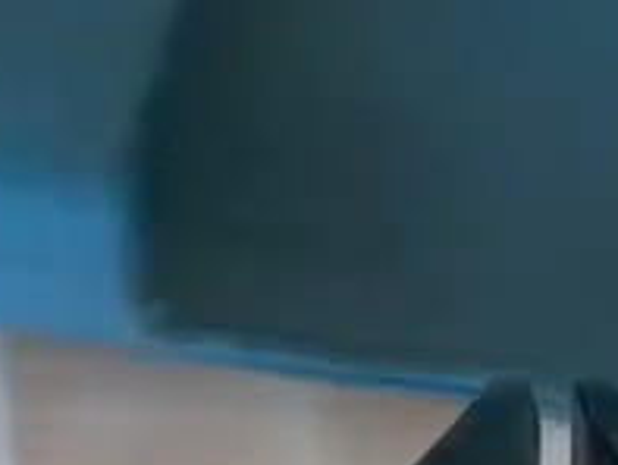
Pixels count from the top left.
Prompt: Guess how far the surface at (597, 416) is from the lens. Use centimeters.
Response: 9.1 cm

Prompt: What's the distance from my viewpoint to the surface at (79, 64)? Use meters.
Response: 0.096 m

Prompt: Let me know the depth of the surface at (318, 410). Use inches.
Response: 6.0 in

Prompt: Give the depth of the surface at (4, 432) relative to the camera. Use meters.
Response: 0.138 m

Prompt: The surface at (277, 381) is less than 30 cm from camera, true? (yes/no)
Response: yes

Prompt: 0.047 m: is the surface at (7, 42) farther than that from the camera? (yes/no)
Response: yes

